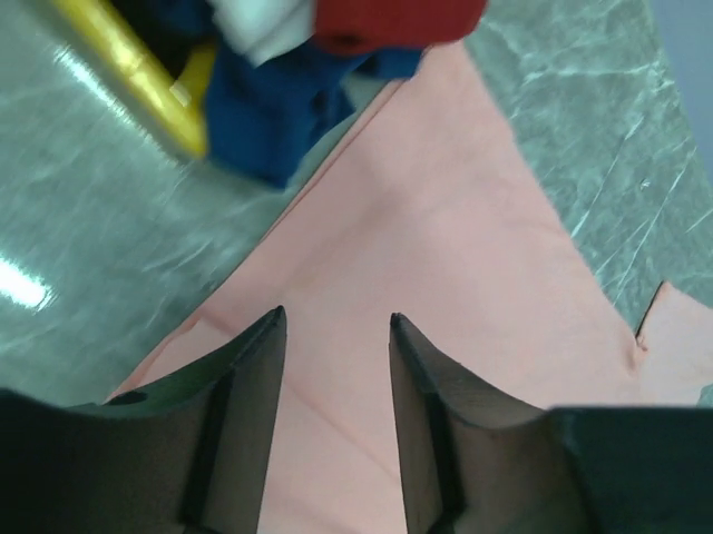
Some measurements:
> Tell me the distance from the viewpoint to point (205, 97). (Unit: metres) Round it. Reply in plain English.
The camera is separated from point (205, 97) by 0.18 metres.
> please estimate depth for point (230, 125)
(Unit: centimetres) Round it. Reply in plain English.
The depth of point (230, 125) is 18 centimetres.
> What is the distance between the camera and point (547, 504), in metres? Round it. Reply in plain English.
Measured from the camera, point (547, 504) is 0.03 metres away.
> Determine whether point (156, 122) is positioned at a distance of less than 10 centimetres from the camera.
no
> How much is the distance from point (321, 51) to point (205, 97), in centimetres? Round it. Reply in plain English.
Measured in 3D, the distance from point (321, 51) to point (205, 97) is 5 centimetres.
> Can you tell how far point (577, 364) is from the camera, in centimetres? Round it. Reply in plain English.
Seen from the camera, point (577, 364) lies at a depth of 44 centimetres.
